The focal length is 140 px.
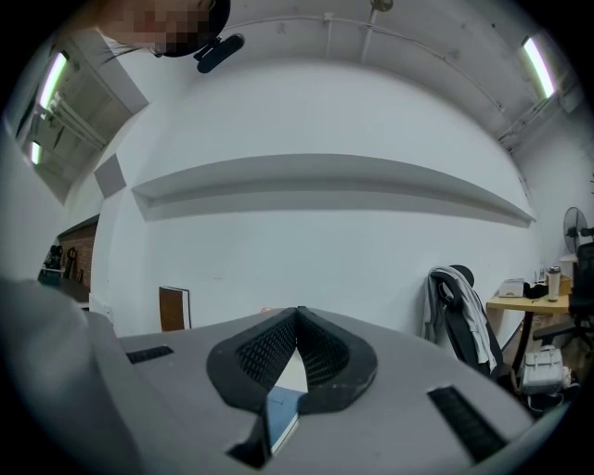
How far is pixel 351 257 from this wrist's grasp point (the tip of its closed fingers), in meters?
0.471

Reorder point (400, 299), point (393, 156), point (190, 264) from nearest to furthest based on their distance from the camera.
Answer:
point (393, 156) < point (400, 299) < point (190, 264)

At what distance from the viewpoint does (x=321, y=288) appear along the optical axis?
1.649 feet

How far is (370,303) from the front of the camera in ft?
1.591

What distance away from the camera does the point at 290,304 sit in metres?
0.493

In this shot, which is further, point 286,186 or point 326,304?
point 286,186

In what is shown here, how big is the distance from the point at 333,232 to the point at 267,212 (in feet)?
0.917

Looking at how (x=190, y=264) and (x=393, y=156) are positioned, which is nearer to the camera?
(x=393, y=156)

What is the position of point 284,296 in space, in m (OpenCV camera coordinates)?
(-0.048, 0.219, 0.499)

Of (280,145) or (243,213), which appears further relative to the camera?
(243,213)

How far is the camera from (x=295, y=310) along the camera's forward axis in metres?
0.101

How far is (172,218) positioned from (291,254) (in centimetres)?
64.5

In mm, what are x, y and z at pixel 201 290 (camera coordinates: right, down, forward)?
(-404, 224, 506)

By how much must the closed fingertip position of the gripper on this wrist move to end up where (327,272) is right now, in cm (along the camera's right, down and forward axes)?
(11.9, 7.7, 40.8)

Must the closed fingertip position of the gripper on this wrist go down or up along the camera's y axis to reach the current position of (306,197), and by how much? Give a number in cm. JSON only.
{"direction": "up", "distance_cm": 22.5}

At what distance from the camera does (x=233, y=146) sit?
46.1 centimetres

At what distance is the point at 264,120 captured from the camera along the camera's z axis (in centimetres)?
49.4

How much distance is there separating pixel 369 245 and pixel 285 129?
577 millimetres

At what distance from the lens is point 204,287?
50.9 centimetres

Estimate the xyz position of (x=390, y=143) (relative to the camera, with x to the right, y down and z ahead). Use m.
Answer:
(0.391, -0.399, 0.461)

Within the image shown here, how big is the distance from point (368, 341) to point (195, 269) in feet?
2.216

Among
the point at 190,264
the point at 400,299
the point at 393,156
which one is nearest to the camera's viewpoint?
the point at 393,156

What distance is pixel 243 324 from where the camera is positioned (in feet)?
0.248

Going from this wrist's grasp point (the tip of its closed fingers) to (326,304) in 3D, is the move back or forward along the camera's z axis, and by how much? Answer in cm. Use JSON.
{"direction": "forward", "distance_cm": 38.3}

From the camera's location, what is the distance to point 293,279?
0.512m

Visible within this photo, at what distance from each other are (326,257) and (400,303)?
382 mm

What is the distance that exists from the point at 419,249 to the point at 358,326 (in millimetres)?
685
